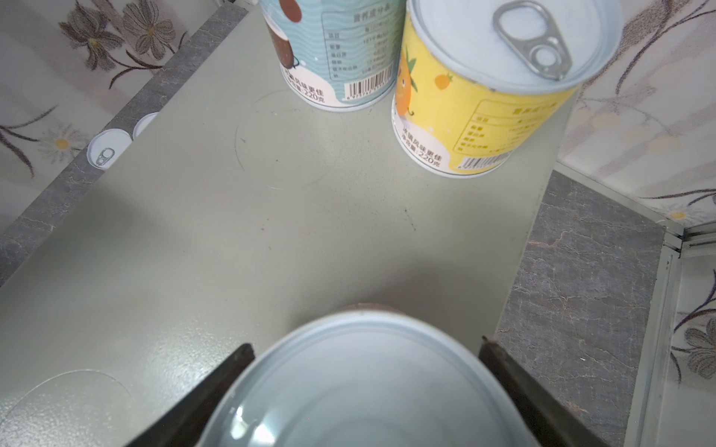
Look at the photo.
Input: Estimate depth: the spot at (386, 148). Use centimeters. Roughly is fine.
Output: The camera is 14 centimeters from the spot at (386, 148).
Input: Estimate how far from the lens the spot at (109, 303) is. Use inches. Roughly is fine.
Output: 5 inches, roughly.
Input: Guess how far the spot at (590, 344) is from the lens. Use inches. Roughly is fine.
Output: About 18 inches.
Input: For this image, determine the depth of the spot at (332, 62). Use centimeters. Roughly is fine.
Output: Looks like 12 centimeters.
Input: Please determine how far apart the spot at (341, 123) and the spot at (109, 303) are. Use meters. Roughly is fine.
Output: 0.14 meters or so.
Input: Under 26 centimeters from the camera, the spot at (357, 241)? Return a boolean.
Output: true
